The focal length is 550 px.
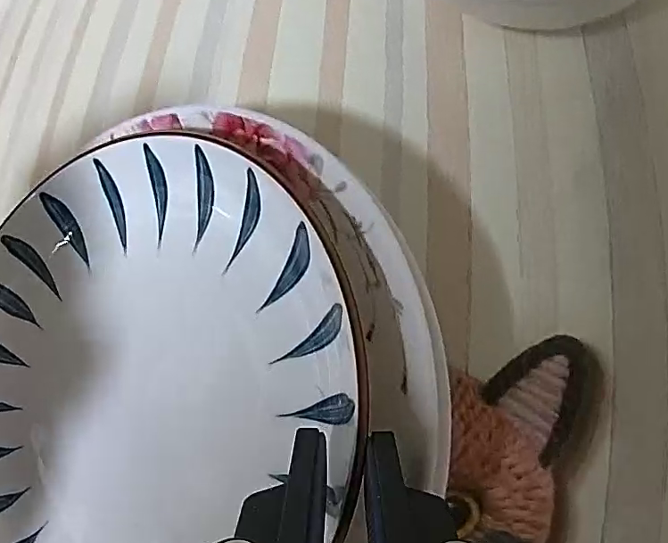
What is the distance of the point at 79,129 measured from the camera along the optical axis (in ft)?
0.88

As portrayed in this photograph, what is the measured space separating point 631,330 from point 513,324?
0.122 ft

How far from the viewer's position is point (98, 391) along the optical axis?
0.19m

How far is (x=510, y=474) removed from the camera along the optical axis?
149 millimetres

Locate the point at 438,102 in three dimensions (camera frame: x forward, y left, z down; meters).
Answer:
(0.189, -0.037, -0.061)

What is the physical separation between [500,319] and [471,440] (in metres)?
0.04

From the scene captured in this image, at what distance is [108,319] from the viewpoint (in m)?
0.19

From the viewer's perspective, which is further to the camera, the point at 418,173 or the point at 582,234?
the point at 418,173

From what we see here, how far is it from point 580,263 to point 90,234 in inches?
6.67

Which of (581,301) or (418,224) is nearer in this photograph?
(581,301)

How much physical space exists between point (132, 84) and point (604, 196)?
226 millimetres

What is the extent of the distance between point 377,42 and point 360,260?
109 mm

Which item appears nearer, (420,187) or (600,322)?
(600,322)

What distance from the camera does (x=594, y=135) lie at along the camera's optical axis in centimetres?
16.4

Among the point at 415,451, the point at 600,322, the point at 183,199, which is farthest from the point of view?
the point at 183,199

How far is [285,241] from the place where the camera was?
0.16m

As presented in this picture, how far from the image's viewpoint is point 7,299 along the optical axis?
7.57 inches

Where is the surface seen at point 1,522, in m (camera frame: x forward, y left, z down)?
(0.170, 0.130, 0.096)

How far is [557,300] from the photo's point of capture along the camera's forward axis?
158 mm

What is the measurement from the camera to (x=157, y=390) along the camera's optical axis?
0.18 metres

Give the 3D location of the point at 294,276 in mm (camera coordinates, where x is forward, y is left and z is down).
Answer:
(156, 11, 1)

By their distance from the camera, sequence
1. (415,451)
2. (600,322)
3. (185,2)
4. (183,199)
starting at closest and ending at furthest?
1. (415,451)
2. (600,322)
3. (183,199)
4. (185,2)

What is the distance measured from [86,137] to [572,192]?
23.3 centimetres
